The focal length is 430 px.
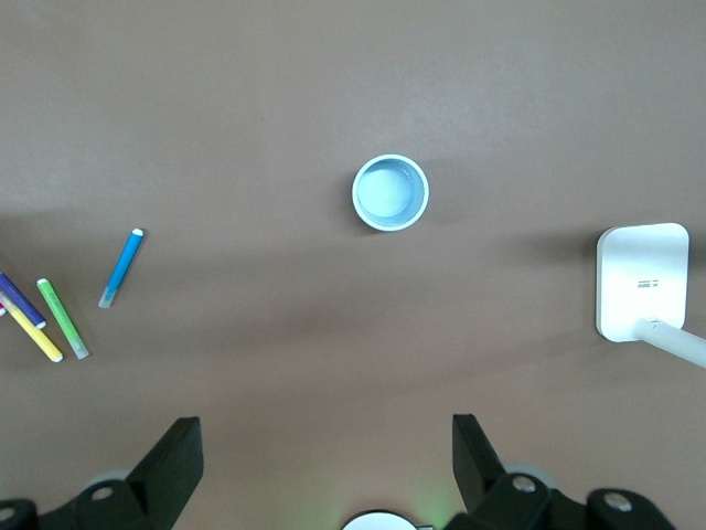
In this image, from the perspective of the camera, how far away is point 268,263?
62.6 cm

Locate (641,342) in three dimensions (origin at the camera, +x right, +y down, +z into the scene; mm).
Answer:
(429, 114, 634)

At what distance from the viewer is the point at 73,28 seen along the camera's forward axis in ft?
1.866

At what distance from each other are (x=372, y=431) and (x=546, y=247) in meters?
0.385

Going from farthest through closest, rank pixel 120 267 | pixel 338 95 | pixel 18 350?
pixel 18 350
pixel 120 267
pixel 338 95

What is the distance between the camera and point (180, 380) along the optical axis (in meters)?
0.668

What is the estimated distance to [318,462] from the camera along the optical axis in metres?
0.690

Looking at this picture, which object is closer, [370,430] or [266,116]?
[266,116]

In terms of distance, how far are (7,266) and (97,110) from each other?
0.277 metres

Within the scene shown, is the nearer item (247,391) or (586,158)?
(586,158)

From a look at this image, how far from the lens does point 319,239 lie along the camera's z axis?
2.024 ft

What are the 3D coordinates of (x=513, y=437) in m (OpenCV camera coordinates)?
(0.250, 0.271, 0.672)

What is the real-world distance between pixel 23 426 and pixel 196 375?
1.016 feet

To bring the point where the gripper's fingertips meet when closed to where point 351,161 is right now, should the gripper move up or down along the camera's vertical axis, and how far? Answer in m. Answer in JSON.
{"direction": "up", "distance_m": 0.206}

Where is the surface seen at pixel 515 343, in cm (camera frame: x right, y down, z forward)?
(24.1, 11.6, 64.0)

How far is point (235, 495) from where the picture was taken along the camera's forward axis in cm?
70.8

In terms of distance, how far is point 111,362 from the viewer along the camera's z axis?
0.665 m

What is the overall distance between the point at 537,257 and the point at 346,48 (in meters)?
0.393

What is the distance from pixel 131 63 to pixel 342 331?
475 millimetres

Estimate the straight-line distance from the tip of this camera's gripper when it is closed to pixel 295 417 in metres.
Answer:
0.549

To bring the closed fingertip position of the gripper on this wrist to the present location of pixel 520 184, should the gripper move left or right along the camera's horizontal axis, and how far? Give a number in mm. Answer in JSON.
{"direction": "right", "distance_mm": 240}

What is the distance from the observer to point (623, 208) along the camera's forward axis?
0.596 m

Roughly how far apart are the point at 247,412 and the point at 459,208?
45.3cm

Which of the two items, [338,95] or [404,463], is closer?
[338,95]

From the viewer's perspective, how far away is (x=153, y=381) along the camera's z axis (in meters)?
0.670

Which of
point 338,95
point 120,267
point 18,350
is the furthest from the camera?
point 18,350

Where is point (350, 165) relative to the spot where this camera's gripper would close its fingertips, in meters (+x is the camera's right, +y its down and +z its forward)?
(0.003, -0.201, 0.431)
